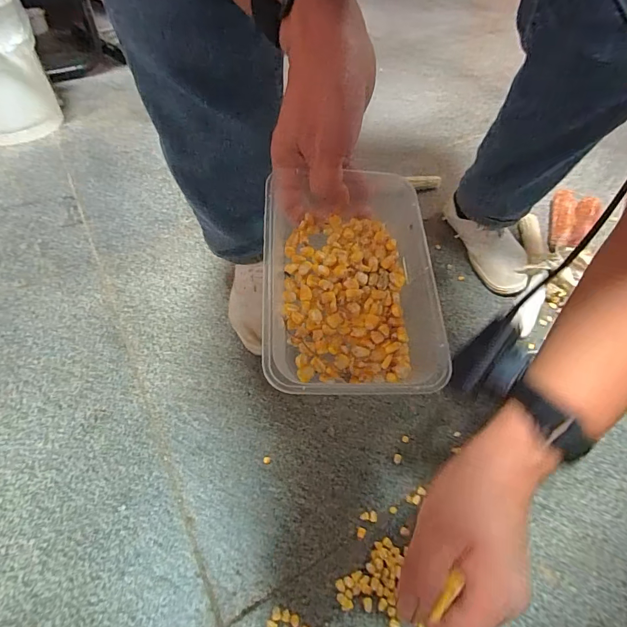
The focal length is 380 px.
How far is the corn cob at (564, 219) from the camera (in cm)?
74.8
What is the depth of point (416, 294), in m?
0.24
